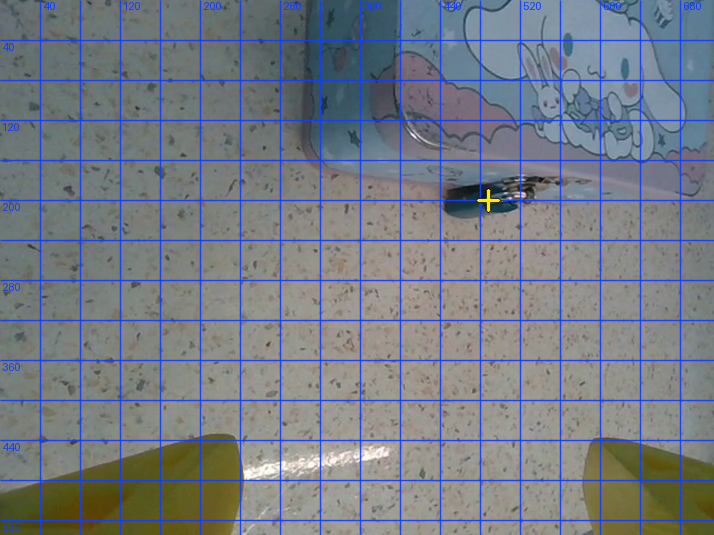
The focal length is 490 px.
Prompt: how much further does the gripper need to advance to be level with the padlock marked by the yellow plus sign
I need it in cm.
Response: 14.3

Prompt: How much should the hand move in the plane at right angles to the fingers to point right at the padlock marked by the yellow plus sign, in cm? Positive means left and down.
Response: (-3.3, -0.5)

